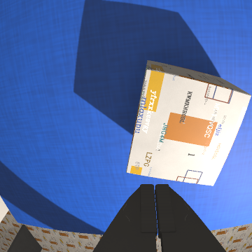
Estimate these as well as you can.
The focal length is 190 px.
How far does the box located at [185, 125] lie from the point of view of this shot?
A. 35.5 cm
B. 144.6 cm
C. 71.7 cm
D. 17.6 cm
D
Checking: how far is point [185, 40] from my camera right now?
A. 22.4 cm
B. 48.6 cm
C. 4.7 cm
D. 10.3 cm
A
Checking: how far is point [232, 50] from my camera right now?
A. 21.9 cm
B. 45.6 cm
C. 10.5 cm
A
Give me the range from the camera to point [113, 177].
A. 22.7 cm
B. 32.6 cm
B
